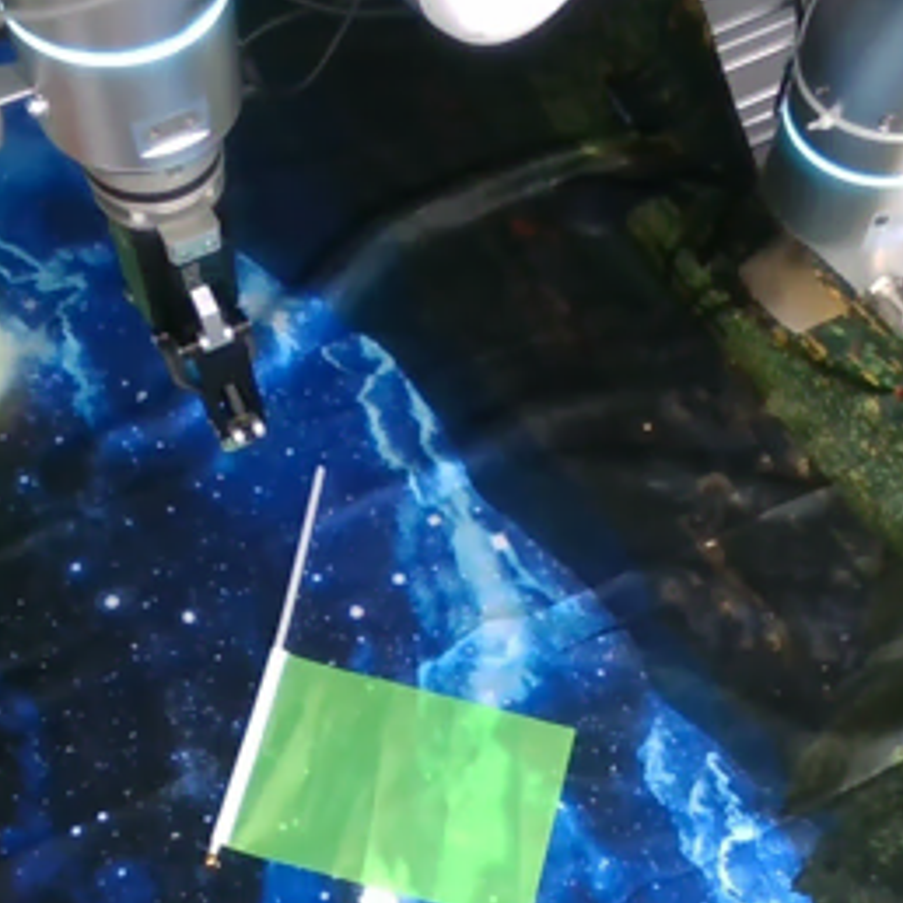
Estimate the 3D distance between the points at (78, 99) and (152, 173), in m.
0.05
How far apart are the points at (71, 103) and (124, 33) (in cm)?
5.4
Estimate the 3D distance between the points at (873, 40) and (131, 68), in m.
0.50
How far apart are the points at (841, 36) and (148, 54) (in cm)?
50.0
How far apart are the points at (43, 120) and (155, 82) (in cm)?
7.1
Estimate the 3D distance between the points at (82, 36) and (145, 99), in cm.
4.3
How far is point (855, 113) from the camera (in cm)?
103.0
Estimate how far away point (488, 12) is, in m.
0.63
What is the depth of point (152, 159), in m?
0.73
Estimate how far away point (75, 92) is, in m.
0.70
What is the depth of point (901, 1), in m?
0.95
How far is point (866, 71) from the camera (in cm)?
100.0
